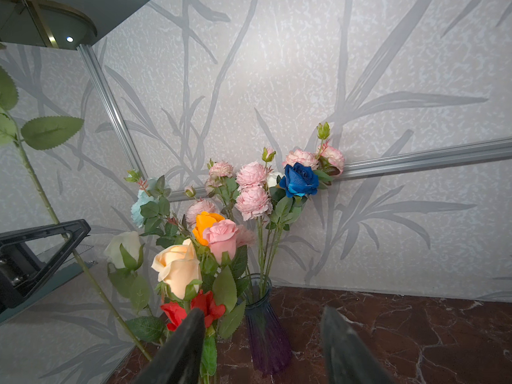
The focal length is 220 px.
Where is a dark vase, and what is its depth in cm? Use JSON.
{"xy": [269, 343], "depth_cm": 52.0}
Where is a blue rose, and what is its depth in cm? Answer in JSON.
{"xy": [299, 181], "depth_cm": 39.5}
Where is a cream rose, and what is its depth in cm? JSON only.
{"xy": [175, 264], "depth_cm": 22.4}
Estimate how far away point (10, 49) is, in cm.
60.8
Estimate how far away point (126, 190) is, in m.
0.863
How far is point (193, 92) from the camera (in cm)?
68.9
